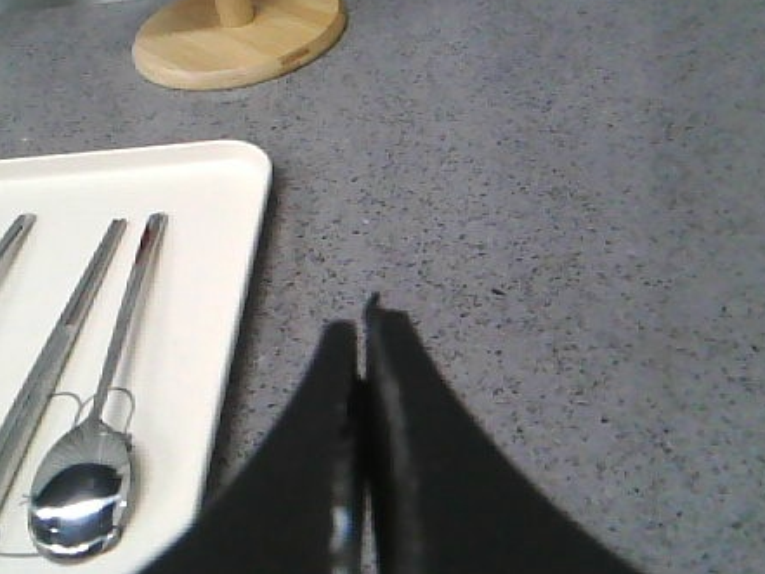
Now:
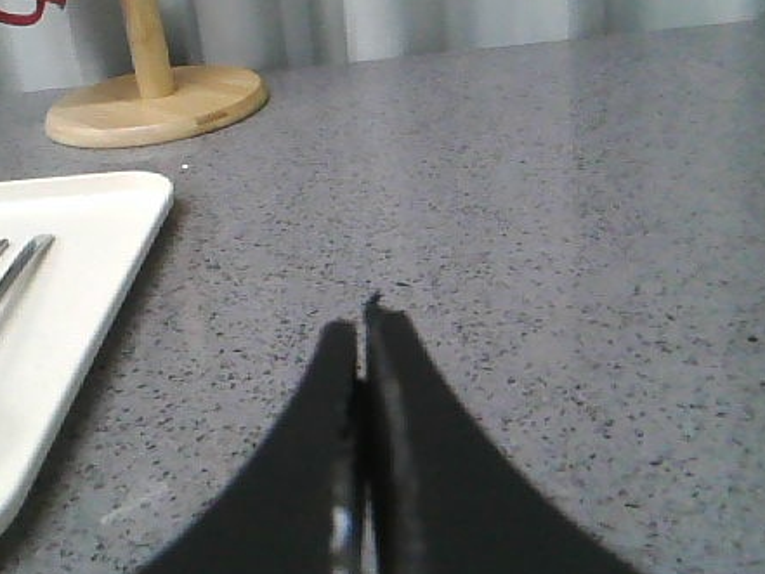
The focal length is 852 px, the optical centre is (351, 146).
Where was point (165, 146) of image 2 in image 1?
[253, 89]
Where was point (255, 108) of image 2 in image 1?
[335, 37]
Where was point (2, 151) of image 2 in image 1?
[96, 91]
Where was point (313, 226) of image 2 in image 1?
[406, 209]
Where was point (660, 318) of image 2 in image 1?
[744, 349]
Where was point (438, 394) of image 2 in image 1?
on the gripper
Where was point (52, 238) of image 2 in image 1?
[166, 218]
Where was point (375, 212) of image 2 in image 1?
[465, 192]
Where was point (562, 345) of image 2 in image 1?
[652, 380]
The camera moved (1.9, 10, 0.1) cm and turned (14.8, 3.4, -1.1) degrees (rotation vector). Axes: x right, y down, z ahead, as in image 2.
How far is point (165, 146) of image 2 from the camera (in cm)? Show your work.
Same point in image 1: (253, 89)
Lens distortion: small
With the camera's turn undone = (253, 89) rotated by (-14.8, -3.4, 1.1) degrees = (198, 309)
Shift in y = 309 - 146 = 163 px
Pixels from centre = 309 - 146 = 163 px
Depth = (focal length × move down - pixels from centre × move ahead) / shift = (852 × 10 - 163 × 0.1) / 163 = (8520 - 16.3) / 163 = 8503.7 / 163 = 52.2 cm
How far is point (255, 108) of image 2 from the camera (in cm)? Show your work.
Same point in image 1: (335, 37)
Lens distortion: small
With the camera's turn undone = (335, 37) rotated by (-14.8, -3.4, 1.1) degrees = (284, 258)
Shift in y = 258 - 108 = 150 px
Pixels from centre = 258 - 146 = 112 px
Depth = (focal length × move down - pixels from centre × move ahead) / shift = (852 × 10 - 112 × 0.1) / 150 = (8520 - 11.2) / 150 = 8508.8 / 150 = 56.7 cm
